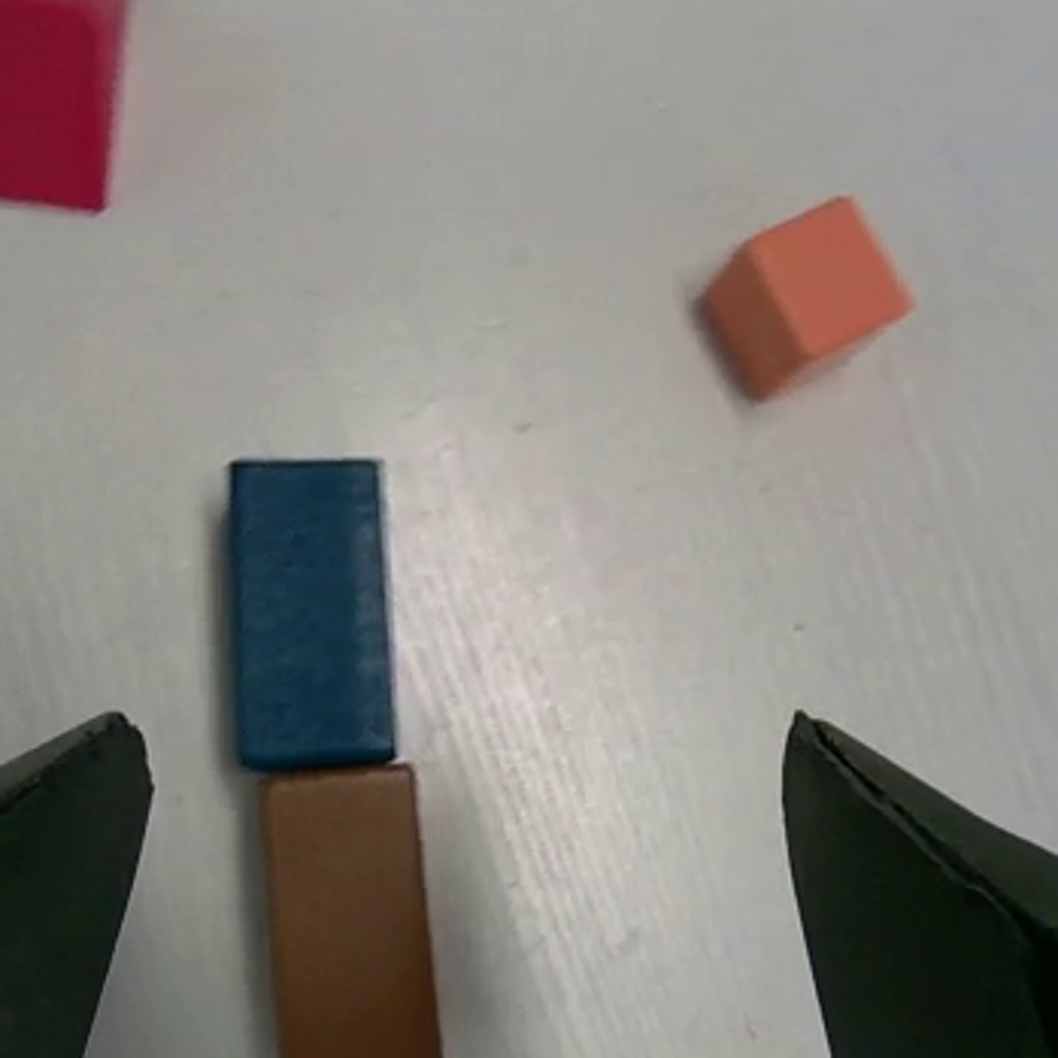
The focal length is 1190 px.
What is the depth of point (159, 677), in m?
0.247
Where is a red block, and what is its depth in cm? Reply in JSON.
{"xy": [37, 28], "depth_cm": 23.6}
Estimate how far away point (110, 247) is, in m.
0.259
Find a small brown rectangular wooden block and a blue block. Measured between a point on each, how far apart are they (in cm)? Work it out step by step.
Small brown rectangular wooden block: at (341, 826), depth ~ 22.0 cm
Blue block: at (307, 519), depth ~ 22.8 cm
Gap in the image plane ~ 5.8 cm
Depth gap = 22.8 - 22.0 = 0.8 cm
Distance = sqrt(gap in the image plane**2 + depth gap**2) = sqrt(5.8**2 + 0.8**2) = 5.9 cm
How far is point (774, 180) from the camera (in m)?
0.291
